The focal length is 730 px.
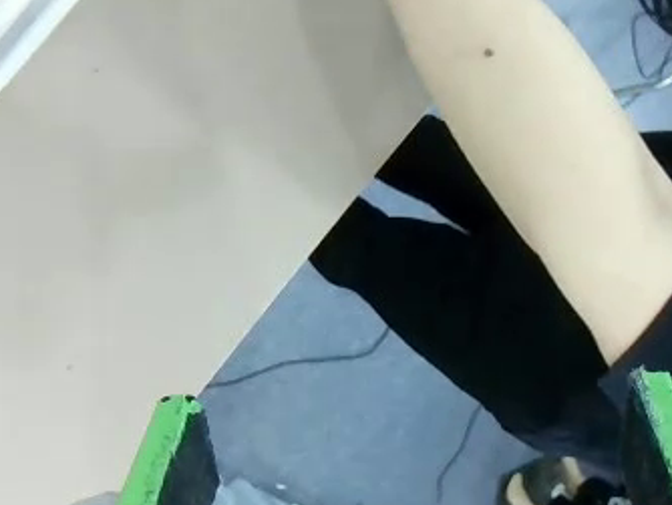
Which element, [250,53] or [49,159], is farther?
[250,53]

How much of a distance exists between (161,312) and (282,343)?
1194 millimetres

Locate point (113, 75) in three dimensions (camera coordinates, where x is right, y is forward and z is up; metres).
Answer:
(-0.137, 0.426, 0.107)

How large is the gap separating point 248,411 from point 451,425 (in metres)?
0.647

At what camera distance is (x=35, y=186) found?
424mm

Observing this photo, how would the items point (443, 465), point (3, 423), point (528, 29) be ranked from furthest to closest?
point (443, 465), point (3, 423), point (528, 29)

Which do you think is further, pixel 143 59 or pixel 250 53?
pixel 250 53

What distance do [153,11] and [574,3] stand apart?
1.491 m

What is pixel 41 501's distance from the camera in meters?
0.491

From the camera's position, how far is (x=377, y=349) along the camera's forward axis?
5.945 feet

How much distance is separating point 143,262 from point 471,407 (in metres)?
1.718

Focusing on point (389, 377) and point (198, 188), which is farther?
point (389, 377)

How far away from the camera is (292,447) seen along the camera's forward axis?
178.8cm

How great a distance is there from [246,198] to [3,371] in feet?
0.667

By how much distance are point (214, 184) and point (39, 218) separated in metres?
0.118

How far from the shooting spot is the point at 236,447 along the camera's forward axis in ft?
5.601

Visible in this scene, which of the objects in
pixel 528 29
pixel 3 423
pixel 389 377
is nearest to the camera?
pixel 528 29

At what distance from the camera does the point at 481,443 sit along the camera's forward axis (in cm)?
212.9

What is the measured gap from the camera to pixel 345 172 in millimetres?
529

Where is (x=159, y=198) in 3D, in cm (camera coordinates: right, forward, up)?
(-11.5, 46.7, 3.5)

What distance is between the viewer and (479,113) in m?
0.354

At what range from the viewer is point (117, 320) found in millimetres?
479

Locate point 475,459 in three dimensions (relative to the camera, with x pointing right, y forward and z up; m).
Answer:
(0.418, 2.144, -0.634)
